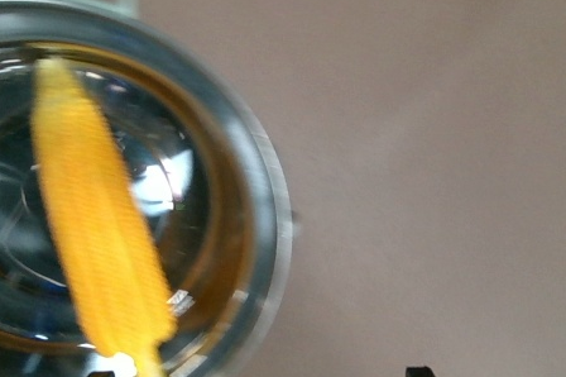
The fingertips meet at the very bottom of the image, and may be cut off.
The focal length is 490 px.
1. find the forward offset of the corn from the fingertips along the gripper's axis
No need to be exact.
10 centimeters.
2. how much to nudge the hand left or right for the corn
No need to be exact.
Left: 9 centimeters.
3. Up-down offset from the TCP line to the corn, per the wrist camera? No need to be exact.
Up: 3 centimeters.
